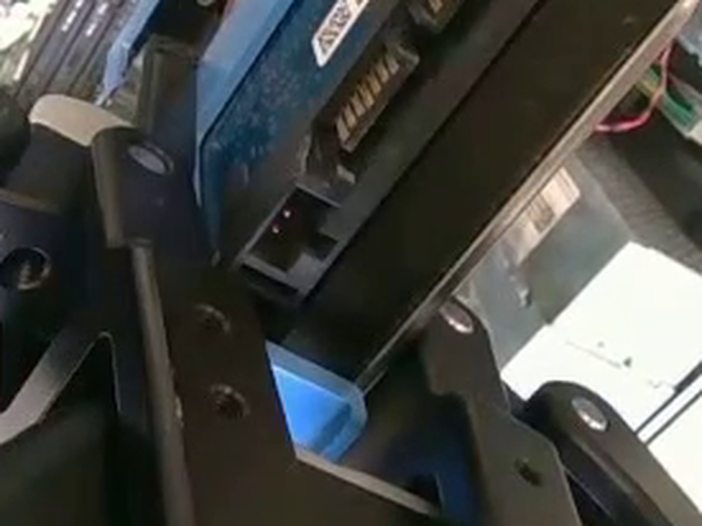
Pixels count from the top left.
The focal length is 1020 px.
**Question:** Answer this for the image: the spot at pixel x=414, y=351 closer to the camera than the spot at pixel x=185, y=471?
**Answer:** No.

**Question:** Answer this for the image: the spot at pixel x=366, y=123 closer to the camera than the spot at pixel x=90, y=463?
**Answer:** No.

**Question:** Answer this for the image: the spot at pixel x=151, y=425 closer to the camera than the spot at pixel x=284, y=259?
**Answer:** Yes.

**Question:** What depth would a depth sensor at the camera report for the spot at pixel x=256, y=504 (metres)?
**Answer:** 0.076

